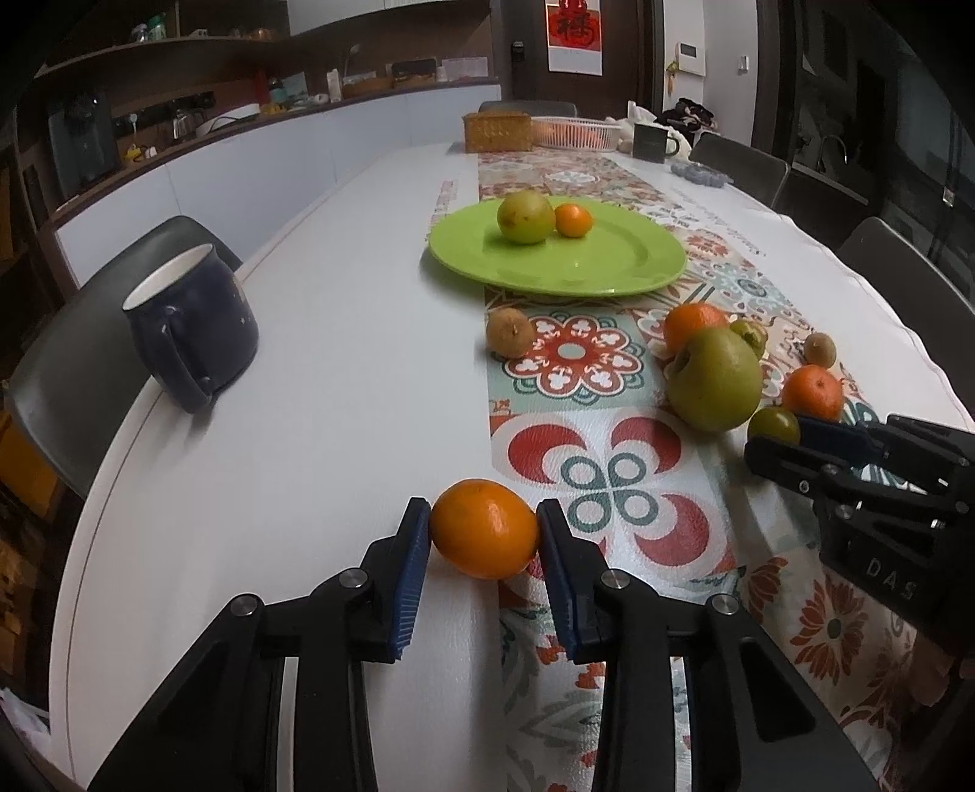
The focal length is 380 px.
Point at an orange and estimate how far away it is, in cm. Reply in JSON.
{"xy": [482, 526], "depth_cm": 10.3}
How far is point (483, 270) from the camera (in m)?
0.250
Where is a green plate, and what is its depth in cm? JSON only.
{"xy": [627, 254], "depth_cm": 28.8}
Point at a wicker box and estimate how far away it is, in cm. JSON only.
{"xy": [495, 130], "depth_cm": 68.0}
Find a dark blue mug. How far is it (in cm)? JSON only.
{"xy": [191, 320], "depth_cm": 17.0}
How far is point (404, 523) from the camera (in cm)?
10.3
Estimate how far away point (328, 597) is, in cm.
6.9
